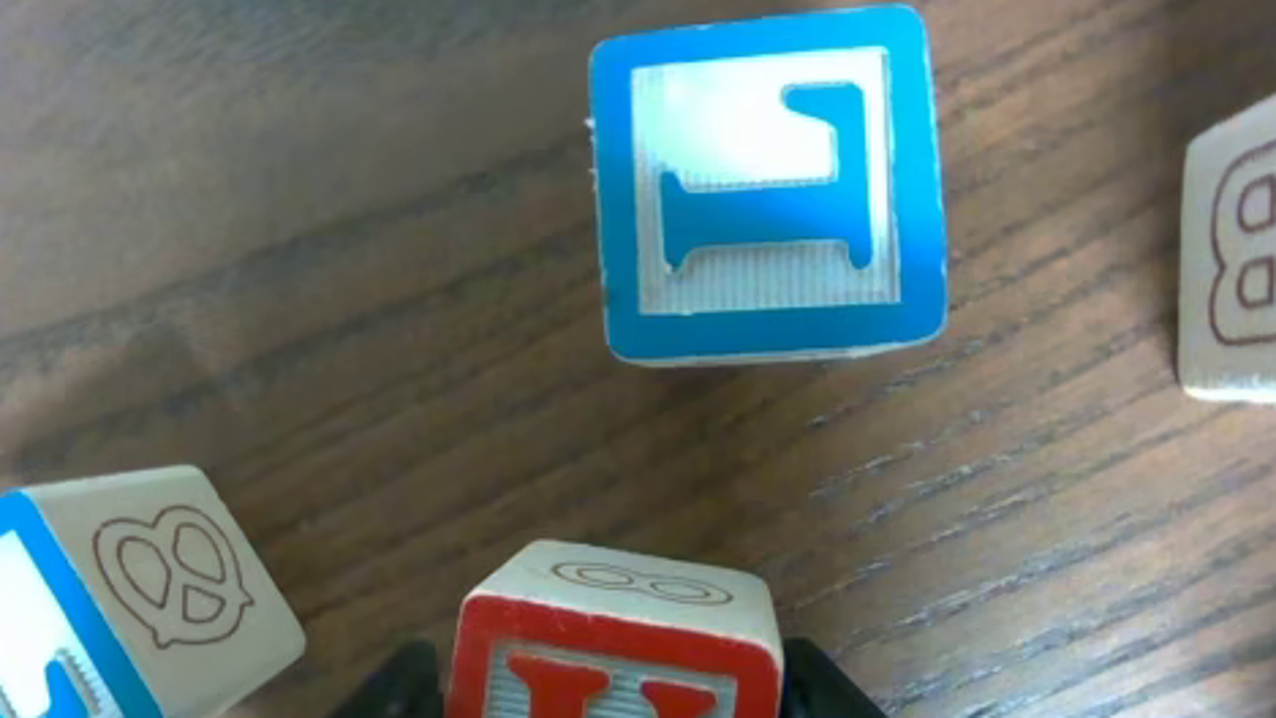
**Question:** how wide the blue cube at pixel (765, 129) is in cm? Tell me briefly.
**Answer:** The real width of the blue cube at pixel (765, 129) is roughly 3.0 cm.

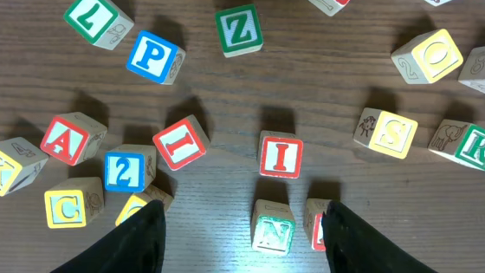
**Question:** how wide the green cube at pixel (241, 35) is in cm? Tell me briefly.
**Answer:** The real width of the green cube at pixel (241, 35) is roughly 2.9 cm.

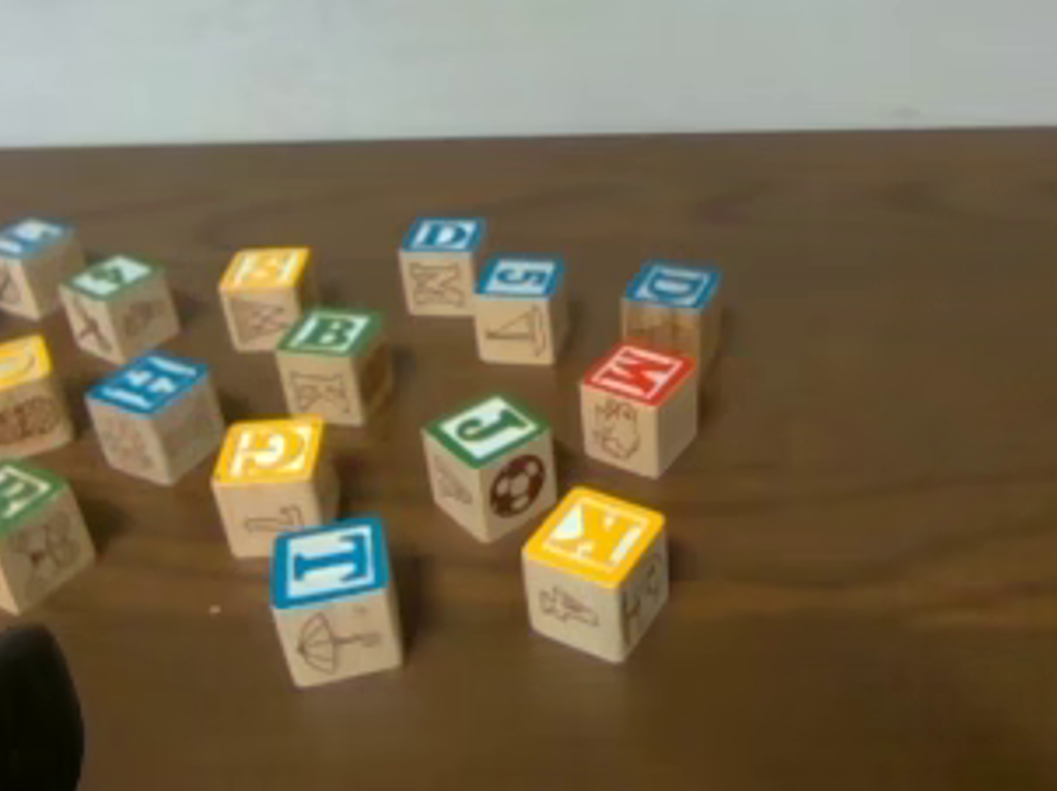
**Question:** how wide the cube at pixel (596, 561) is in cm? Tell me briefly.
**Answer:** The real width of the cube at pixel (596, 561) is roughly 4.3 cm.

